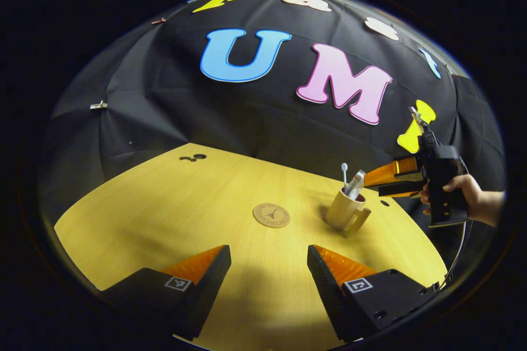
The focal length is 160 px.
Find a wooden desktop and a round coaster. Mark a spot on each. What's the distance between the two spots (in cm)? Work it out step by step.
Wooden desktop: pixel (154, 214), depth ~ 23.9 cm
Round coaster: pixel (272, 215), depth ~ 34.7 cm
Difference across the image ~ 23.2 cm
Depth difference = 34.7 - 23.9 = 10.8 cm
Total distance = sqrt(difference across the image**2 + depth difference**2) = sqrt(23.2**2 + 10.8**2) = 25.6 cm
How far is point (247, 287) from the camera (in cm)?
17.0
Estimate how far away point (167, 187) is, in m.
0.330
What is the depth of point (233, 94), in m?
0.497
